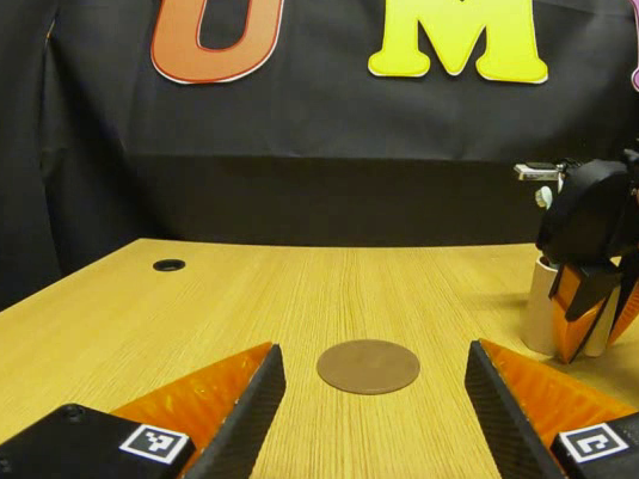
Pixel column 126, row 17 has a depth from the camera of 22.2 inches.
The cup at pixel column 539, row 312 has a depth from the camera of 11.6 inches.
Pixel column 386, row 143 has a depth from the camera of 24.1 inches.
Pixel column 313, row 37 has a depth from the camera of 22.9 inches.
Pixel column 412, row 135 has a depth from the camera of 23.9 inches.
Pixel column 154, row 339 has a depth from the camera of 13.8 inches.
